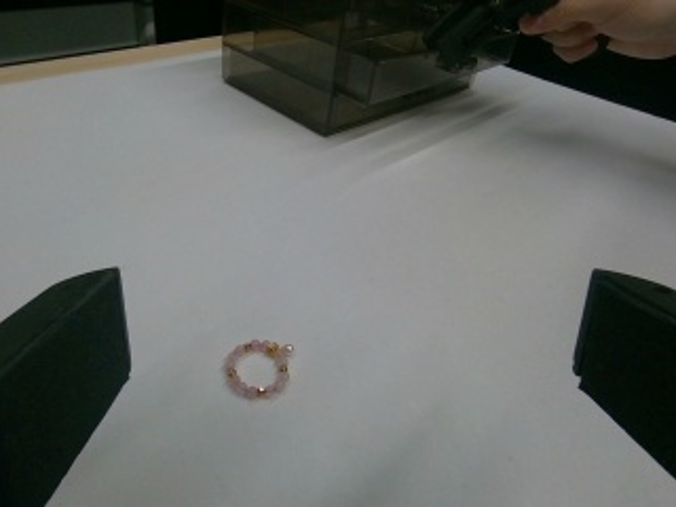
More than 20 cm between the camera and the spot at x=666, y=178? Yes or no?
yes
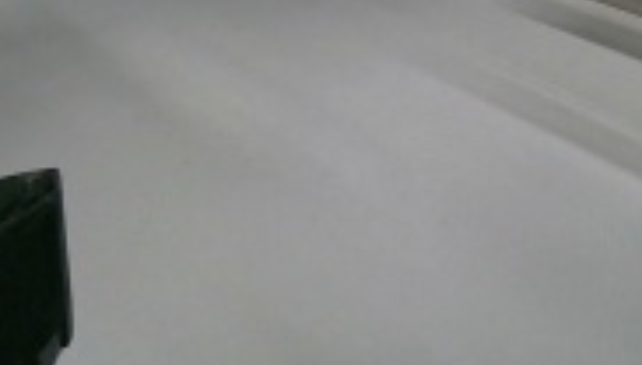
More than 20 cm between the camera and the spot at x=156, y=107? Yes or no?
yes
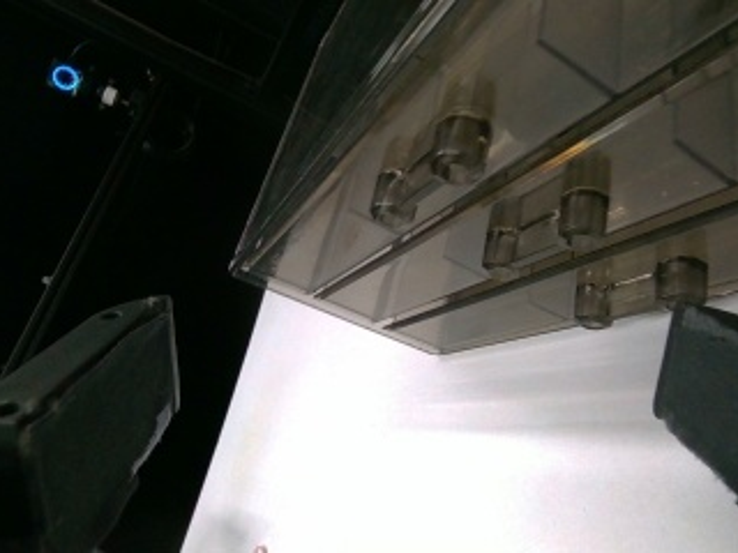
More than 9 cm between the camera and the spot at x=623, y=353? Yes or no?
yes
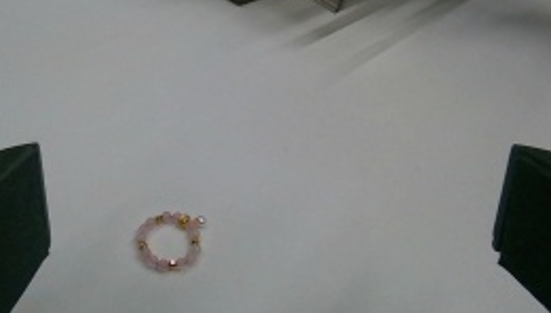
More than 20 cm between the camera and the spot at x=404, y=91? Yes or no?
yes
